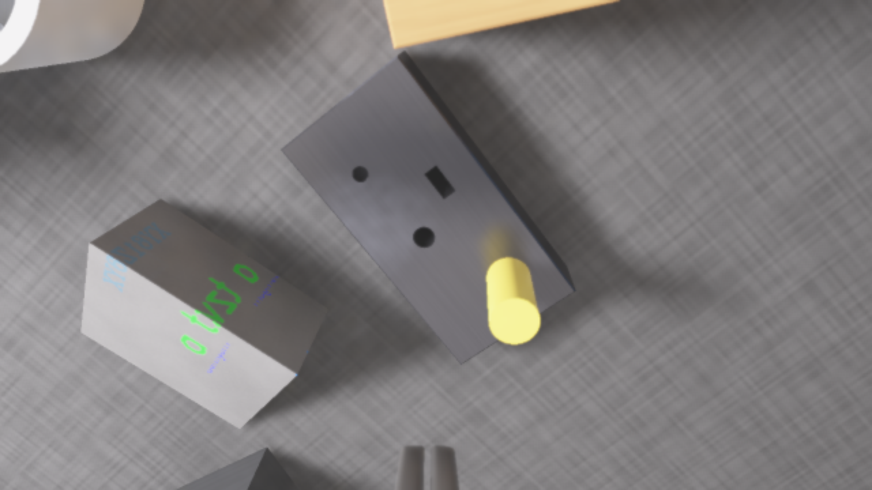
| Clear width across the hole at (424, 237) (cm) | 0.7 |
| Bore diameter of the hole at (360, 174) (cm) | 0.5 |
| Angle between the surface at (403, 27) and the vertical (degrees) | 90 |
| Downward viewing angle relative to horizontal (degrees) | 70 |
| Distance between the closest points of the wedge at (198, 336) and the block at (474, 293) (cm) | 3.0 |
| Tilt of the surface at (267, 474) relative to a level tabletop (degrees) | 90 |
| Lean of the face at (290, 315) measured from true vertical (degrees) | 0 |
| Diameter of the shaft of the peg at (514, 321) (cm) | 1.3 |
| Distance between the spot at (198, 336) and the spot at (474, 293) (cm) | 8.1 |
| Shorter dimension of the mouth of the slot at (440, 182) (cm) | 0.4 |
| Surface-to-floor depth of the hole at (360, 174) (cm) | 0.4 |
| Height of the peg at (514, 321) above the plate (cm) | 2.8 |
